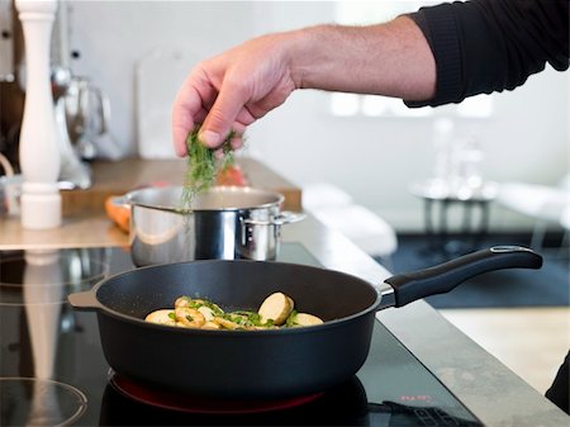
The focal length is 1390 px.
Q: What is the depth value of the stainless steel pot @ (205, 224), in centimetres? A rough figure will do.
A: 173 centimetres
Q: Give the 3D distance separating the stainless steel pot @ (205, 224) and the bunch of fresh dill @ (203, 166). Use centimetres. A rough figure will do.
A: 9 centimetres
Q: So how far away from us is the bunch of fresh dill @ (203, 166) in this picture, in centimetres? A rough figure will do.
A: 166 centimetres
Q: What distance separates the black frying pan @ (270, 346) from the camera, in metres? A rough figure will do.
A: 1.25 metres
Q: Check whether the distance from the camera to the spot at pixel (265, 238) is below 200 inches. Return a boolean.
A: true
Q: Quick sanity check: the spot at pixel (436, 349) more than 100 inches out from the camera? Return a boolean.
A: false
